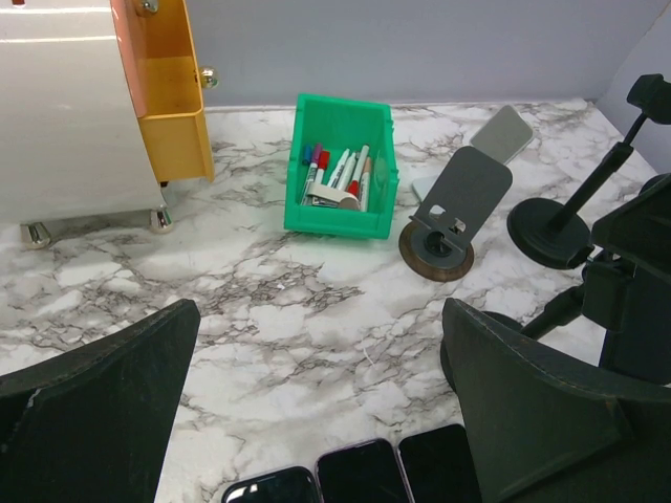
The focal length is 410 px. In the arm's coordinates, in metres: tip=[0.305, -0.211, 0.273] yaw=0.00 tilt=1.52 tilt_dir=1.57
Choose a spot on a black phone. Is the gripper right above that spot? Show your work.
Black phone: pixel (291, 484)
Going straight down, the gripper lands at: (286, 457)
Error right in the image ≈ 0.006 m
Error up in the image ≈ -0.022 m
Image right, in the arm's axes = (cos(yaw), sin(yaw)) = (cos(0.00), sin(0.00)) = (1.000, 0.000)
Image up, in the arm's axes = (-sin(yaw), cos(yaw)) = (0.000, 1.000)
Move = error right × image right + error up × image up = 0.006 × (1.000, 0.000) + (-0.022) × (0.000, 1.000) = (0.006, -0.022) m
Goal = tip + move = (0.305, -0.211) + (0.006, -0.022) = (0.311, -0.233) m
Length of the move = √(0.006² + (-0.022)²) = 0.023 m
Lined up (within 0.02 m)? 0.023 ≥ 0.02, so no
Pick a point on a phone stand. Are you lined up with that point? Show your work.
Phone stand: pixel (474, 182)
Going straight down, the gripper lands at: (286, 457)
Error right in the image ≈ 0.170 m
Error up in the image ≈ 0.245 m
Image right, in the arm's axes = (cos(yaw), sin(yaw)) = (cos(0.00), sin(0.00)) = (1.000, 0.000)
Image up, in the arm's axes = (-sin(yaw), cos(yaw)) = (0.000, 1.000)
Move = error right × image right + error up × image up = 0.170 × (1.000, 0.000) + 0.245 × (0.000, 1.000) = (0.170, 0.245) m
Goal = tip + move = (0.305, -0.211) + (0.170, 0.245) = (0.475, 0.034) m
Length of the move = √(0.170² + 0.245²) = 0.298 m
Lined up (within 0.02 m)? 0.298 ≥ 0.02, so no
